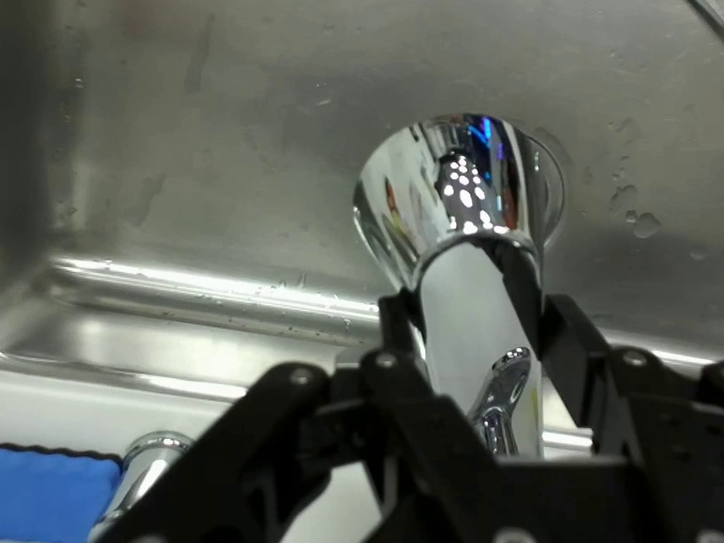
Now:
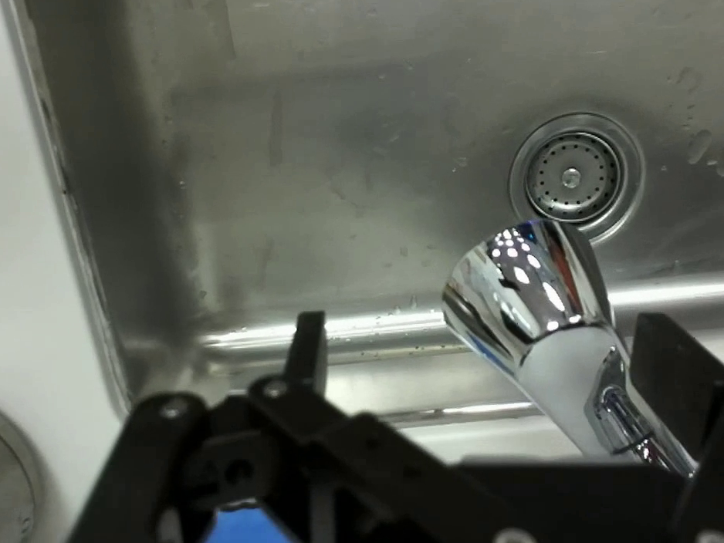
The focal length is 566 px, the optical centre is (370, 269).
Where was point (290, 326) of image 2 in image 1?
[161, 271]
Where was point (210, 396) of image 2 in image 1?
[41, 321]
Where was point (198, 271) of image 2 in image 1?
[73, 183]
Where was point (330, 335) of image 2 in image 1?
[202, 292]
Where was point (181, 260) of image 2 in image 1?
[55, 165]
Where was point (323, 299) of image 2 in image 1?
[205, 252]
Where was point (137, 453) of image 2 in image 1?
on the gripper
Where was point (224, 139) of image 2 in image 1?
[138, 47]
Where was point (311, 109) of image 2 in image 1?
[243, 44]
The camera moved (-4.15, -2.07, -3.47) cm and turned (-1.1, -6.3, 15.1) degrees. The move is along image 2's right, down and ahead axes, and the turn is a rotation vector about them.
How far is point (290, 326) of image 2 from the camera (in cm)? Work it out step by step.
Match in image 1: (161, 271)
Lens distortion: small
With the camera's turn undone = (161, 271) rotated by (1.1, 6.3, -15.1) degrees = (235, 305)
Disparity in x = 235 − 290 = -55 px
Pixels from centre = 235 − 370 = -135 px
Depth = (focal length × move right − pixels from centre × move ahead) / disparity = (566 × (-4.15) − (-135) × (-3.47)) / (-55) = (-2348.9 − 468.45) / (-55) = -2817.35 / (-55) = 51.2 cm
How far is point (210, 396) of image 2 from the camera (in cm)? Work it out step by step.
Match in image 1: (41, 321)
Lens distortion: small
With the camera's turn undone = (41, 321) rotated by (1.1, 6.3, -15.1) degrees = (141, 379)
Disparity in x = 141 − 210 = -69 px
Pixels from centre = 141 − 370 = -229 px
Depth = (focal length × move right − pixels from centre × move ahead) / disparity = (566 × (-4.15) − (-229) × (-3.47)) / (-69) = (-2348.9 − 794.63) / (-69) = -3143.53 / (-69) = 45.6 cm
